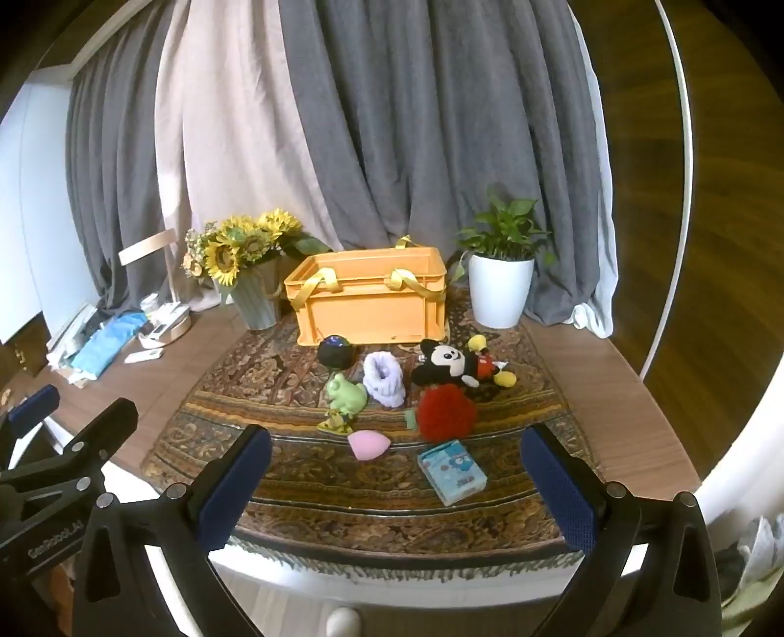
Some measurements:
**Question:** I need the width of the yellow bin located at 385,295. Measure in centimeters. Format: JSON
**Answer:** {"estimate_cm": 27.8}

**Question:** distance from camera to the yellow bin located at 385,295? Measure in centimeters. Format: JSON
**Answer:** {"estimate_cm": 52.9}

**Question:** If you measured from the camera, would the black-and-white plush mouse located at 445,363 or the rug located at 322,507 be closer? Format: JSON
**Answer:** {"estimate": "rug"}

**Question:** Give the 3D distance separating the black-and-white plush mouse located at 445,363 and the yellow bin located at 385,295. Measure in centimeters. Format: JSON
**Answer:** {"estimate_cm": 16.7}

